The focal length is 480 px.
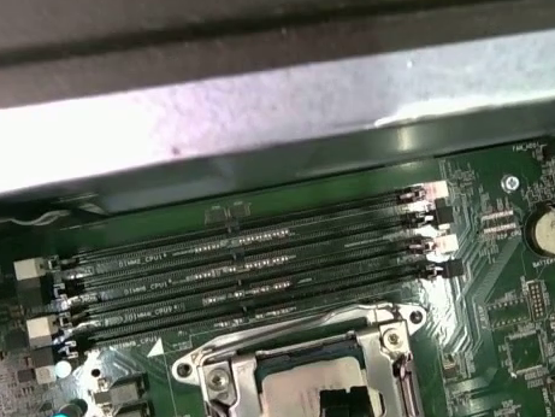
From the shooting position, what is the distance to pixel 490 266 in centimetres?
19.4

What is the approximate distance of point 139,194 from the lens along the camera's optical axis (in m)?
0.178

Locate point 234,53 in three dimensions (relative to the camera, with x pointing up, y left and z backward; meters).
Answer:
(0.013, 0.004, -0.041)

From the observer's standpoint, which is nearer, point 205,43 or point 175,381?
point 205,43

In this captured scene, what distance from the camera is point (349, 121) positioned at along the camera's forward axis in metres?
0.042

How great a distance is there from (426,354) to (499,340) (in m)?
0.033

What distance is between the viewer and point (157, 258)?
18.5 centimetres

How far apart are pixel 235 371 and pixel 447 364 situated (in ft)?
0.285

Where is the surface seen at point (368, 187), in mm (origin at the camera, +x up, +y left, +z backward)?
(8, -37, -191)

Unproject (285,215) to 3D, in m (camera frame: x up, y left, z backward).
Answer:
(-0.003, -0.004, -0.188)

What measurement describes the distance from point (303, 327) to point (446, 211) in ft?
0.232

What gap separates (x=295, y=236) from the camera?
0.188 metres

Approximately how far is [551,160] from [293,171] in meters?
0.117

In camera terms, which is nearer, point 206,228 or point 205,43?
point 205,43

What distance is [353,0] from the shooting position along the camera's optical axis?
0.041m

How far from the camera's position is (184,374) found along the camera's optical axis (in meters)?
0.186

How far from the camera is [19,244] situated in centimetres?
18.5

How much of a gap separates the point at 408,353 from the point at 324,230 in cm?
6.0

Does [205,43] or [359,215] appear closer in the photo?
[205,43]

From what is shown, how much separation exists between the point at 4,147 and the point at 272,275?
0.151 metres

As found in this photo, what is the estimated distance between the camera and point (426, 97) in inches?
1.67
